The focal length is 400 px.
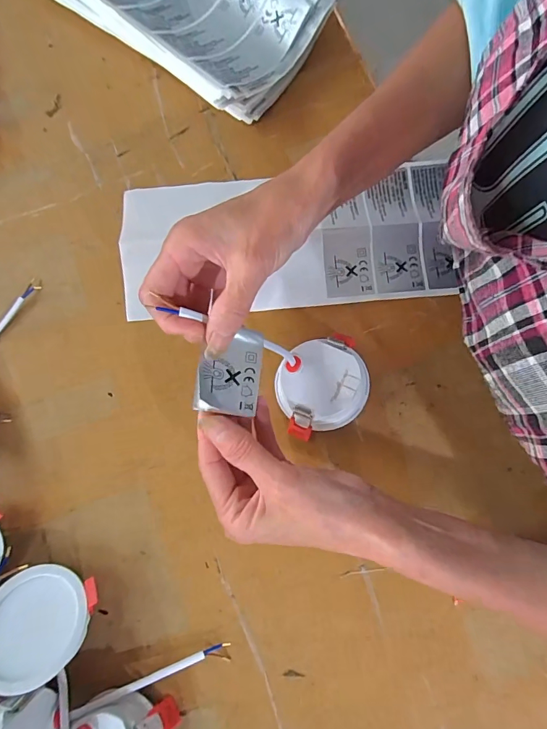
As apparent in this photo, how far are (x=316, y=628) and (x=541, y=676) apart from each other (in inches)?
6.33

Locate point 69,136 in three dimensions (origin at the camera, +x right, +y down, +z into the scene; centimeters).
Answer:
(-19.0, -21.1, 38.4)

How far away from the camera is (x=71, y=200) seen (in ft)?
1.210

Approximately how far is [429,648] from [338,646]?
6.5 centimetres

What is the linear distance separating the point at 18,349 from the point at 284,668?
0.325 meters

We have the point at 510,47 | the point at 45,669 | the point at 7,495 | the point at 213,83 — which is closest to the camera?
the point at 510,47

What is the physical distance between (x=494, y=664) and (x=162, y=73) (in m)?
0.567

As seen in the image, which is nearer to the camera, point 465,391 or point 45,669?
point 45,669

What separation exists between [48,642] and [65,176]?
0.375 m

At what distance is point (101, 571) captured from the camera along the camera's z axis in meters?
0.293

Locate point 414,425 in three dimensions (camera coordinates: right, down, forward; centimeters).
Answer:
(11.2, 4.9, 31.3)

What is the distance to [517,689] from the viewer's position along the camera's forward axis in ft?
0.886

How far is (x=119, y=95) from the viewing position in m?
0.398

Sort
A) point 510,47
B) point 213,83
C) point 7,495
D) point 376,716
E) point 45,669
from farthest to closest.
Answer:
point 213,83
point 7,495
point 376,716
point 45,669
point 510,47

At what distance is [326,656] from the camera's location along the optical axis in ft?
0.915

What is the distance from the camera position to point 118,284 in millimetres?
346

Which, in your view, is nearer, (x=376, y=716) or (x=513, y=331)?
(x=513, y=331)

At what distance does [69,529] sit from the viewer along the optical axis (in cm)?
30.2

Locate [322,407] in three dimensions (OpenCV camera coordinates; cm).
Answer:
(3.6, 3.2, 28.9)

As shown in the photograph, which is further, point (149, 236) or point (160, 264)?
point (149, 236)

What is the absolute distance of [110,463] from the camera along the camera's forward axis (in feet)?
1.033

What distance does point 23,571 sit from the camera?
0.279 m

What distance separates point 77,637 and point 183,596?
7.1 cm
